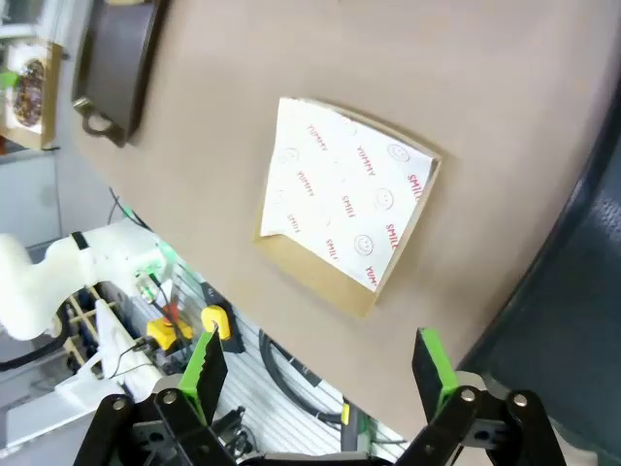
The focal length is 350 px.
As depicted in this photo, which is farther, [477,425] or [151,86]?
[151,86]

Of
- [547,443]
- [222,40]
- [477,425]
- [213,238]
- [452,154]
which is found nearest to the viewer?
[547,443]

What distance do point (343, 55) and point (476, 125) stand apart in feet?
0.393

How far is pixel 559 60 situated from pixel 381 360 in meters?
0.282

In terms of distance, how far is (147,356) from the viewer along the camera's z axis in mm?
815

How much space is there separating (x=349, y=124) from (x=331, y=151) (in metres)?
0.034

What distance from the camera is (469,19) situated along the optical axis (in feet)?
0.634

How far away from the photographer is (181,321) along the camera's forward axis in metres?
0.745

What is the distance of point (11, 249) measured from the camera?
0.491 metres

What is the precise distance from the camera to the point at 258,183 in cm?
33.8

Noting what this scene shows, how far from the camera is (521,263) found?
220 mm

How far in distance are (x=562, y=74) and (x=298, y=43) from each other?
214 mm

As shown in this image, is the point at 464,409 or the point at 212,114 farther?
the point at 212,114

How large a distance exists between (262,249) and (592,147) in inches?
11.07

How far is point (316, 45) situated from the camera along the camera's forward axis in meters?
0.267

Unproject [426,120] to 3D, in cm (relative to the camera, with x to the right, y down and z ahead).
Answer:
(8.0, -8.7, 23.6)

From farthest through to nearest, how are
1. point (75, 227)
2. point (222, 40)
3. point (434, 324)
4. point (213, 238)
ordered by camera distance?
point (75, 227) → point (213, 238) → point (222, 40) → point (434, 324)

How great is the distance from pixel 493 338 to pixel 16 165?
4166 millimetres

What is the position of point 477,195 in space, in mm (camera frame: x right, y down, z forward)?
(114, -32, 229)

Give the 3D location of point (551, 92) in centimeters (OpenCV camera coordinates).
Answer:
(15.2, -9.5, 17.7)

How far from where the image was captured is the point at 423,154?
9.00 inches

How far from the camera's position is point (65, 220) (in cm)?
314.4

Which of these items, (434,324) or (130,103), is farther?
(130,103)
